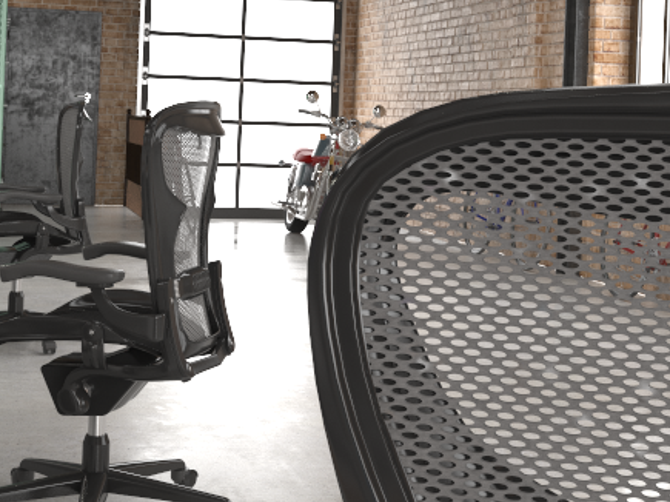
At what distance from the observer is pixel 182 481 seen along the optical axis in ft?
12.8

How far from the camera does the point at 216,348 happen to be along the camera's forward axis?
3.60 metres

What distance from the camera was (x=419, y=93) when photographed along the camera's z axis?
1307 centimetres

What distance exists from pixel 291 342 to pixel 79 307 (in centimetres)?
267

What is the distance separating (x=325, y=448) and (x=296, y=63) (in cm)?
1123

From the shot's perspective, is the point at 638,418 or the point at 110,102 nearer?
the point at 638,418

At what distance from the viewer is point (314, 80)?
50.5ft

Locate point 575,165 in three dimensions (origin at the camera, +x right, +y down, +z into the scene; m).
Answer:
(0.14, -0.05, 0.80)

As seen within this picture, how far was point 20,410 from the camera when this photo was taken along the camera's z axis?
15.9 ft

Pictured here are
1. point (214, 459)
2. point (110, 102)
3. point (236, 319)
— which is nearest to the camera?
point (214, 459)

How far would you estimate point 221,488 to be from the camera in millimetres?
3936

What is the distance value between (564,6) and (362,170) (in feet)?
30.4

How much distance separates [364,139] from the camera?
15.0 m

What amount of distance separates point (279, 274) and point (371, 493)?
27.2 feet

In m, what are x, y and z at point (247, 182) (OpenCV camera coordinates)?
(-0.98, -0.77, 15.32)

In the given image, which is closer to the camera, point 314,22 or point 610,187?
point 610,187

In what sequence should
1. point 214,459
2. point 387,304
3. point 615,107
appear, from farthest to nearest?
point 214,459, point 387,304, point 615,107

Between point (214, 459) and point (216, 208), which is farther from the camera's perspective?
point (216, 208)

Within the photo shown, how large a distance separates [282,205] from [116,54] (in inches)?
128

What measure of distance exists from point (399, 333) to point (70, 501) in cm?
311

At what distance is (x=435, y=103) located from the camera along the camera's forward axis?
12611 millimetres

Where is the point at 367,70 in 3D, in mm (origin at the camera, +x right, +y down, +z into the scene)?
(356, -1988, 14887)

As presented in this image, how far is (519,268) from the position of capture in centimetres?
80
